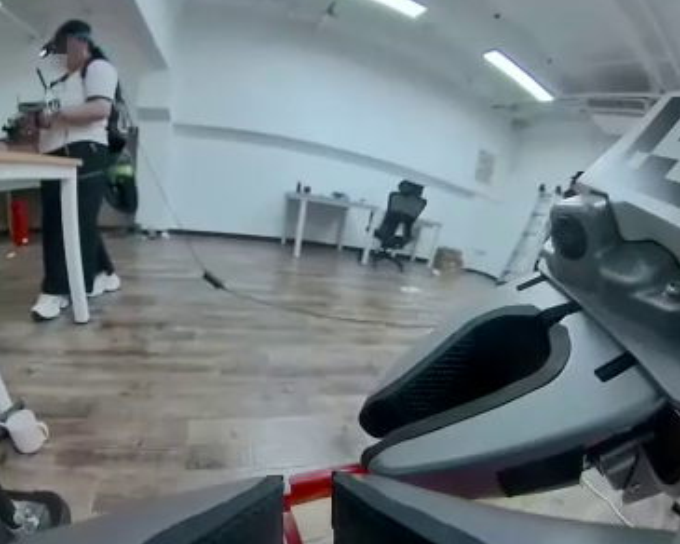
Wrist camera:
pixel (446, 481) camera range (m) = 0.08
depth at pixel (285, 205) (m) = 4.11
sensor-to-pixel (196, 429) distance (m) = 0.67
pixel (414, 116) distance from viewpoint (m) = 4.27
farther of pixel (211, 159) and pixel (265, 287) = pixel (211, 159)
range pixel (196, 429) to pixel (265, 287) (m) = 1.42
pixel (366, 103) camera distance (m) = 3.99
